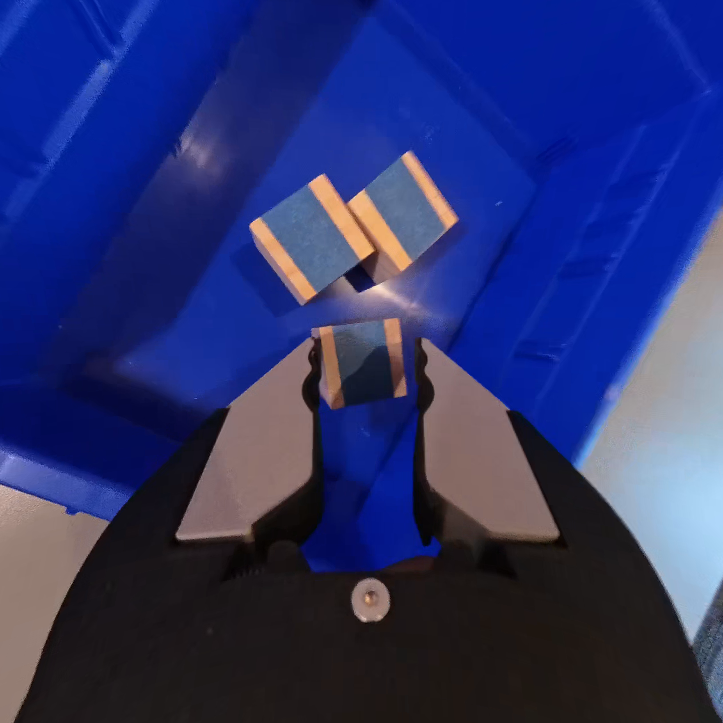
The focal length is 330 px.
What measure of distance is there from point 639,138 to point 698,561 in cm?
36.6

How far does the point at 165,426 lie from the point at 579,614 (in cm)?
18.4

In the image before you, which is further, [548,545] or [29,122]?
[29,122]

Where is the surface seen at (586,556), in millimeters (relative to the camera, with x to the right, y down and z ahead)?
(40, 35, 57)

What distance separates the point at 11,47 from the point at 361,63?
0.499ft

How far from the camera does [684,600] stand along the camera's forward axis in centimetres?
29.2

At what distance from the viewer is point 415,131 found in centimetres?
19.4

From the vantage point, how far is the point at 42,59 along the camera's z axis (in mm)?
98

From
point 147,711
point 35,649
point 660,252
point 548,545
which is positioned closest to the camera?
point 147,711

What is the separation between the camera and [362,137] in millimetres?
187

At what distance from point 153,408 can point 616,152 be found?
0.914ft

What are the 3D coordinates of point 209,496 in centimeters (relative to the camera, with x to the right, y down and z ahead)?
(-3.2, 2.9, 6.9)

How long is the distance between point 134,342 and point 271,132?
0.127 metres

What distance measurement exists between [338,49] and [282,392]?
19.2cm

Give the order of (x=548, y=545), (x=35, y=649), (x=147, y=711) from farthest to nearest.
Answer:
(x=35, y=649)
(x=548, y=545)
(x=147, y=711)

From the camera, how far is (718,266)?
26.9 cm

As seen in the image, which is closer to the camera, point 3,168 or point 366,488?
point 3,168

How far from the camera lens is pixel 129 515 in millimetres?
65

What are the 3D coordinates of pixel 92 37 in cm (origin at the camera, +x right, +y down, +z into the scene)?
(-8.2, -9.9, 10.7)

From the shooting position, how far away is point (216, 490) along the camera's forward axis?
7.0 cm

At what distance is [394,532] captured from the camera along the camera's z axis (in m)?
0.172

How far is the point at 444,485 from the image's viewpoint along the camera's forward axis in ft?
0.230
